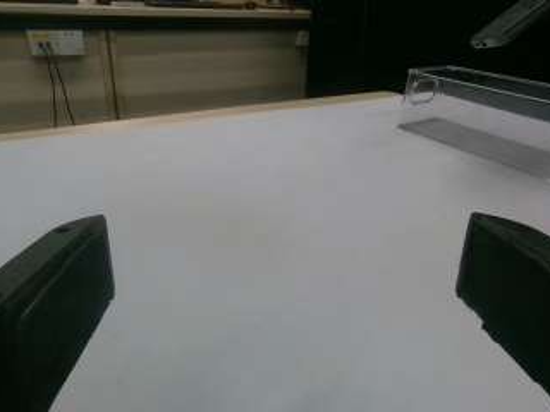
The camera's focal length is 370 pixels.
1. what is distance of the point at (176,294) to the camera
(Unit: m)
Somewhere near 0.205m.
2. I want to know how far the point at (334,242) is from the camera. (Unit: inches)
Somewhere near 10.4in.
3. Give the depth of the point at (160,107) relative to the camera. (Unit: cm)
That's 157.7cm.
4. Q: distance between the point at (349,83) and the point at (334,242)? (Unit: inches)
Around 55.9in, point to point.
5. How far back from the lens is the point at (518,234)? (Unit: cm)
Roughly 8.3cm from the viewpoint.
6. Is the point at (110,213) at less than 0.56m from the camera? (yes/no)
yes
